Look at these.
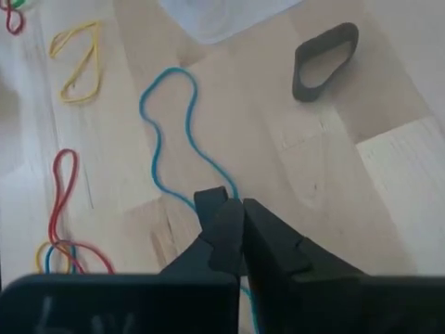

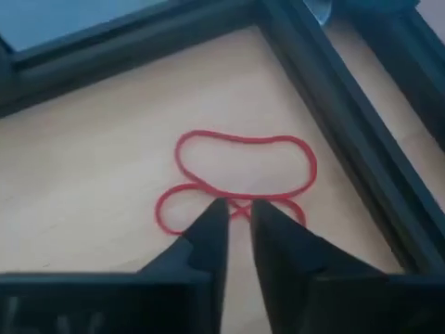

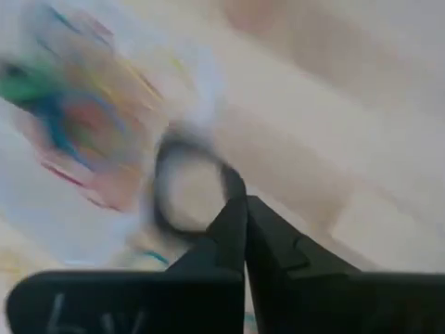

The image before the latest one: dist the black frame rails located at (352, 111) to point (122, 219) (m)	0.12
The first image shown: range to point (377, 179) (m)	0.19
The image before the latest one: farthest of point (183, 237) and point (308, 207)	point (308, 207)
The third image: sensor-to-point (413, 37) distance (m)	0.21
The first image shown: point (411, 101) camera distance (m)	0.19
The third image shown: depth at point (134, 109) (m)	0.23
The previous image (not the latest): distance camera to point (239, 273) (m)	0.14
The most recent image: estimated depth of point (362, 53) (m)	0.22
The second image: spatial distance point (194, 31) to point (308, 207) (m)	0.11
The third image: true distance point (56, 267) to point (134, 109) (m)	0.15
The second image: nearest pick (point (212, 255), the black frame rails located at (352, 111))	point (212, 255)
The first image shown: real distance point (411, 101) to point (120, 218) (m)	0.22
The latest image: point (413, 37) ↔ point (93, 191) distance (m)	0.26
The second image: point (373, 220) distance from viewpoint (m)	0.15
